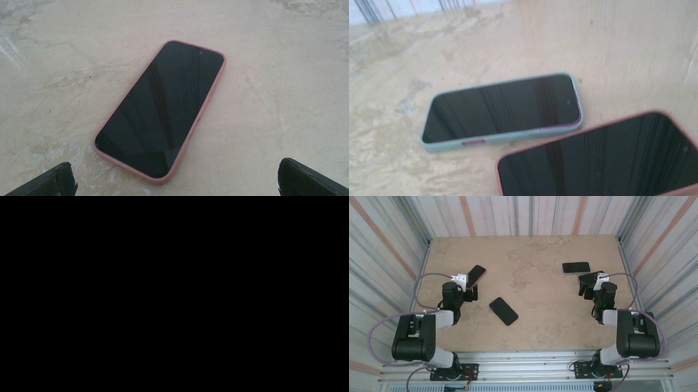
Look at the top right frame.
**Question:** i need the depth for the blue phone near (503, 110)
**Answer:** ~0.246 metres.

